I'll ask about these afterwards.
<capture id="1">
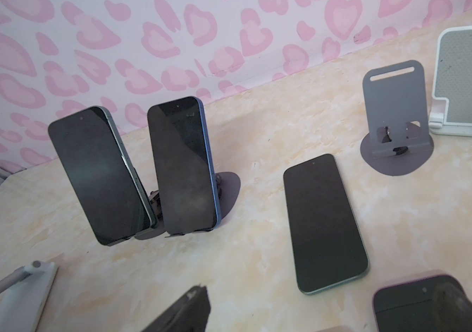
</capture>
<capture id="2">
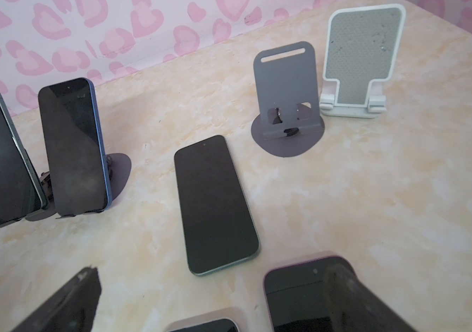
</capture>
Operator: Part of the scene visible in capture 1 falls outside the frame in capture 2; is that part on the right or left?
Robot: left
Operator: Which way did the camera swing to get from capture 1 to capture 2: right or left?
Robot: right
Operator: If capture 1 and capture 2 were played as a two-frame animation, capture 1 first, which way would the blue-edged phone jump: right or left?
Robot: left
